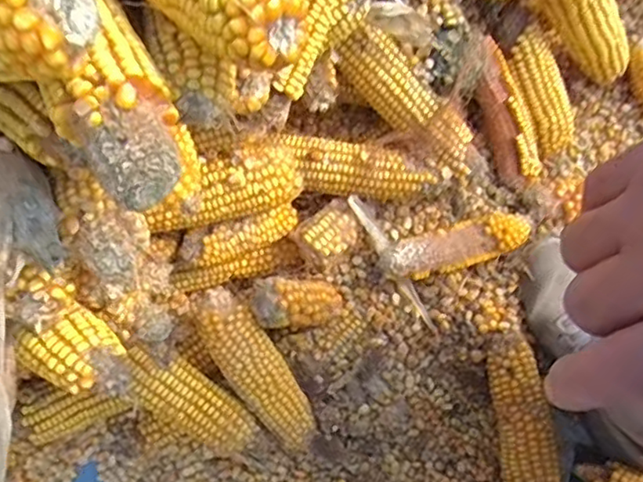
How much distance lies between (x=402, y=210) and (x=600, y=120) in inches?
9.81

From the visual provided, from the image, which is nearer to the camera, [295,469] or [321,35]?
[321,35]

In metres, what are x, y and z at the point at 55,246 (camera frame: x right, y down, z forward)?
(-0.142, 0.003, 0.331)

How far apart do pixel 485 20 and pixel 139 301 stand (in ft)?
1.33

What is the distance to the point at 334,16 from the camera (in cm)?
44.7

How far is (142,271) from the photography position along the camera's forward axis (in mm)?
505

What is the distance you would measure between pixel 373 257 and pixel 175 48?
1.003 ft

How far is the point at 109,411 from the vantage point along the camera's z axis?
0.60 metres

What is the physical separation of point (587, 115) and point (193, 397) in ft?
1.60

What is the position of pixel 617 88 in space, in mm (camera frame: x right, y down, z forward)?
(314, -162, 632)

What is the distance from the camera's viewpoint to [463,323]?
1.873ft

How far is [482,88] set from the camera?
1.846ft

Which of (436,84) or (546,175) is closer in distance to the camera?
(436,84)

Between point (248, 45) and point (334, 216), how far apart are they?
0.892 ft

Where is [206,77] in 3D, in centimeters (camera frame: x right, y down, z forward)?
(-5.9, -8.4, 31.7)

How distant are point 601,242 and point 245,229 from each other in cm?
36.4

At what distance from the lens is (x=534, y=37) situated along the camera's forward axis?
55.5 centimetres

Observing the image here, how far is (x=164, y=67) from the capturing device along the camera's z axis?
317mm

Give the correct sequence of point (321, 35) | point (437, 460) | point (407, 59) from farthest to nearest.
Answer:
point (437, 460), point (407, 59), point (321, 35)

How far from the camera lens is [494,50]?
0.55m

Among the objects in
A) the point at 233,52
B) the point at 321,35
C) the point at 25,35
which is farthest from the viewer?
the point at 321,35

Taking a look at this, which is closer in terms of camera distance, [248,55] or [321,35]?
[248,55]

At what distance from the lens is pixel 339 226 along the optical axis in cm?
52.9
